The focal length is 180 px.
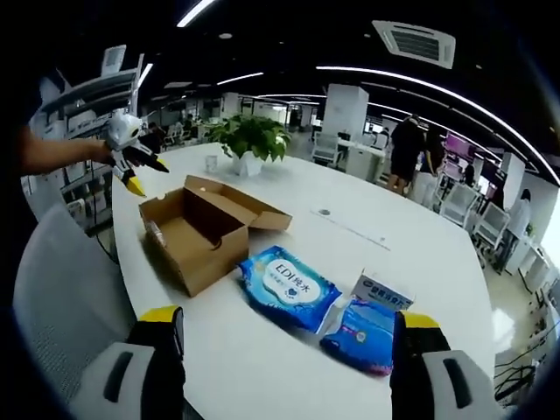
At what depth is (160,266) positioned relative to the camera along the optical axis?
1.087ft

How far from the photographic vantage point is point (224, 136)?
0.713 metres

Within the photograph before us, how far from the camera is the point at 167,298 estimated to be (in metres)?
0.272

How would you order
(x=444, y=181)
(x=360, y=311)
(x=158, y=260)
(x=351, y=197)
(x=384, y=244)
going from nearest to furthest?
(x=360, y=311)
(x=158, y=260)
(x=384, y=244)
(x=351, y=197)
(x=444, y=181)

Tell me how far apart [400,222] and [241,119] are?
769mm

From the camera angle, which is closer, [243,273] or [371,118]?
[243,273]

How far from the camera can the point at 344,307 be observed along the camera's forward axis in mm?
265

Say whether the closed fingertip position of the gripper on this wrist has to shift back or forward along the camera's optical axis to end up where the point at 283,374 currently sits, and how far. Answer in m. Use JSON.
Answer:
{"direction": "forward", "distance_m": 0.072}

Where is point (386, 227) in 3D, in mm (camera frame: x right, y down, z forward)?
(345, 10, 588)

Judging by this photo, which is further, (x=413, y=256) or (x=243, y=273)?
(x=413, y=256)

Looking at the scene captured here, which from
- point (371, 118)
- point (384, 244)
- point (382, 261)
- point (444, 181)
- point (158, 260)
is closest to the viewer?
point (158, 260)

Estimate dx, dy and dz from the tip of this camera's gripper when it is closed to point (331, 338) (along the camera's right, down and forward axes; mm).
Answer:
(51, 108, 99)

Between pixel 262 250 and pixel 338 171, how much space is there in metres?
0.901

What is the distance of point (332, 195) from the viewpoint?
764 mm

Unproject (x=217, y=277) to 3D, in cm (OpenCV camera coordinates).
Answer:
(-13.6, 10.1, 32.8)

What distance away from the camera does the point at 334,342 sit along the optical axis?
0.223 metres

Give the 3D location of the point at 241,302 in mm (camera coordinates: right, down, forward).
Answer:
(-84, 137, 302)

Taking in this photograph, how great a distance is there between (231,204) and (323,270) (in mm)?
328

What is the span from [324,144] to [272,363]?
351.6cm

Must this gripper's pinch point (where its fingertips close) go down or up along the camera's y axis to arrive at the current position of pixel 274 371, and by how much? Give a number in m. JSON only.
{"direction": "down", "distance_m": 0.153}

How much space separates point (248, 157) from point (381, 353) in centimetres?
83.5

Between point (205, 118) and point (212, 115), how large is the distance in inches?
11.04

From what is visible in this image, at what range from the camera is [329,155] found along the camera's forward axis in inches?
126.32

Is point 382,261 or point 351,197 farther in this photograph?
point 351,197

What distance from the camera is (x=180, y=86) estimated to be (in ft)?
13.685

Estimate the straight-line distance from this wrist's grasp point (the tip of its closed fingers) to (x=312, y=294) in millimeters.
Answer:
185

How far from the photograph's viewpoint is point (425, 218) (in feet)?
2.376
